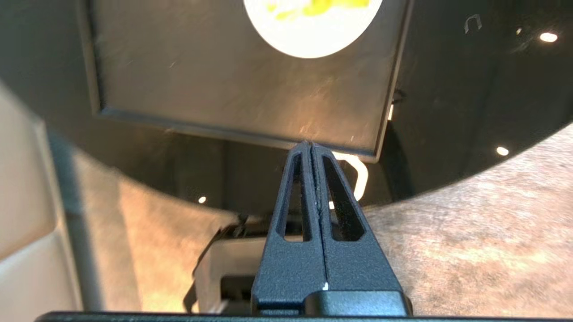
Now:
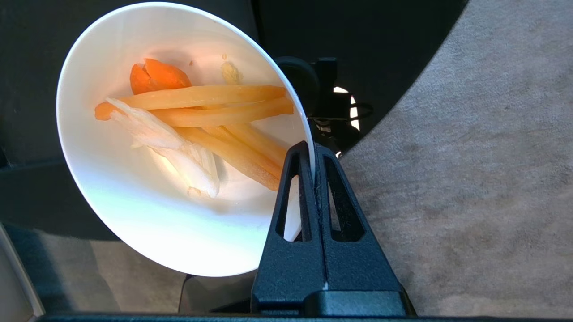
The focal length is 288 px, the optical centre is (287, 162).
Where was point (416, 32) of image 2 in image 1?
[556, 104]
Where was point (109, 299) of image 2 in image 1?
[122, 231]
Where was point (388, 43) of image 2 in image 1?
[523, 106]
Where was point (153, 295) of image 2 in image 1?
[164, 239]
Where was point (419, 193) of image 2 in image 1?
[446, 219]
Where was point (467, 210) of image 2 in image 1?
[484, 247]
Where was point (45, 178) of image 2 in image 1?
[139, 130]
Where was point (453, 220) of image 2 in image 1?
[468, 252]
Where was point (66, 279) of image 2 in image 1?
[87, 202]
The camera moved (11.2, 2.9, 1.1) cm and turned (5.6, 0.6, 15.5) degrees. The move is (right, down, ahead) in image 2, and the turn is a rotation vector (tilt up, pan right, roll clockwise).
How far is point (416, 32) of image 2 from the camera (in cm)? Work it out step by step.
Same point in image 1: (556, 104)
Lens distortion: small
With the camera's turn undone = (556, 104) rotated by (-5.6, -0.6, -15.5) degrees = (523, 66)
Parallax in x = 523 − 416 = 107 px
Pixels from centre = 523 − 287 = 236 px
Depth = (focal length × move right − pixels from centre × move ahead) / parallax = (288 × 11.2 − 236 × 1.1) / 107 = (3225.6 − 259.6) / 107 = 2966 / 107 = 27.7 cm
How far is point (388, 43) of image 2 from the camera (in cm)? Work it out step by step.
Same point in image 1: (523, 106)
Lens distortion: small
With the camera's turn undone = (523, 106) rotated by (-5.6, -0.6, -15.5) degrees = (493, 76)
Parallax in x = 493 − 388 = 105 px
Pixels from centre = 493 − 287 = 206 px
Depth = (focal length × move right − pixels from centre × move ahead) / parallax = (288 × 11.2 − 206 × 1.1) / 105 = (3225.6 − 226.6) / 105 = 2999 / 105 = 28.6 cm
